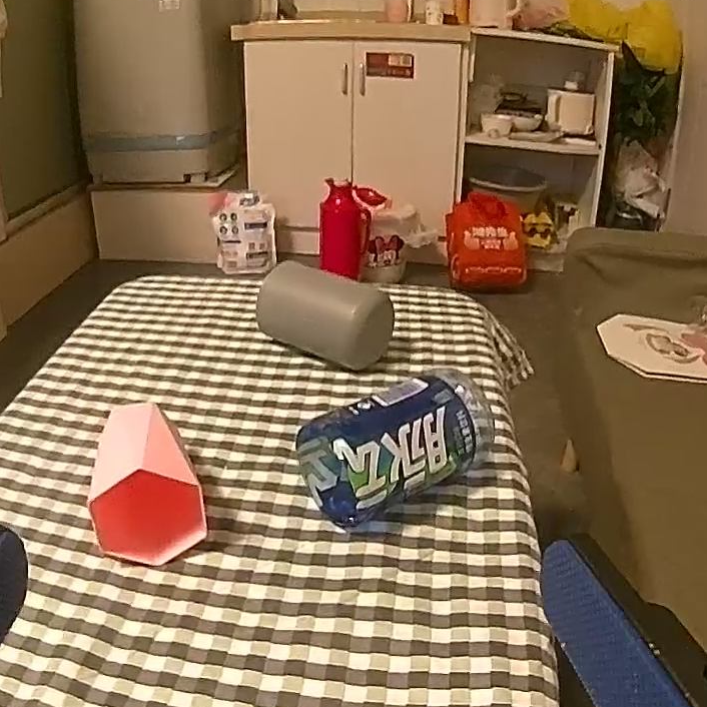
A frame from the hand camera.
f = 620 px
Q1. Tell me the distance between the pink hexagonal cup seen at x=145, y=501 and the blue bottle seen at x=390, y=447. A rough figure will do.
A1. roughly 5 inches

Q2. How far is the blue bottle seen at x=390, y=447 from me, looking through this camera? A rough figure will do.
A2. roughly 13 inches

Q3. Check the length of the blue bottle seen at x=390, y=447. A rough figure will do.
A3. roughly 5 inches

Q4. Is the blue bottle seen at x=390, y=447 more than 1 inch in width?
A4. yes

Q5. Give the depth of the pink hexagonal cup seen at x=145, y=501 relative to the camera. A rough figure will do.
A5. roughly 13 inches

